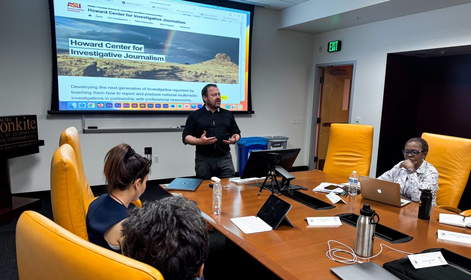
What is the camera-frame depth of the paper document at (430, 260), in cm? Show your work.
Edge pixels: (410, 262), (443, 257)
Actual span across the line of sight ≈ 14.9 cm
Span in pixels = √((443 - 410)² + (262 - 257)²) = 33 px
Focal length ≈ 310 px
Depth = focal length · actual span / span in pixels = 310 · 14.9 / 33 = 140.0 cm
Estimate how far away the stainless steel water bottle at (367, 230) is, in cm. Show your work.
Edge pixels: (369, 204), (359, 256)
Actual span across the line of sight ≈ 24.4 cm
Span in pixels = √((369 - 359)² + (256 - 204)²) = 53 px
Depth = focal length · actual span / span in pixels = 310 · 24.4 / 53 = 142.7 cm
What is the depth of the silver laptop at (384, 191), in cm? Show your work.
Edge pixels: (360, 189), (409, 200)
Actual span across the line of sight ≈ 36.1 cm
Span in pixels = √((409 - 360)² + (200 - 189)²) = 50 px
Depth = focal length · actual span / span in pixels = 310 · 36.1 / 50 = 223.8 cm
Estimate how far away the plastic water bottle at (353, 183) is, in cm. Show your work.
Edge pixels: (353, 170), (353, 195)
Actual span across the line of sight ≈ 19.6 cm
Span in pixels = 195 - 170 = 25 px
Depth = focal length · actual span / span in pixels = 310 · 19.6 / 25 = 243.0 cm
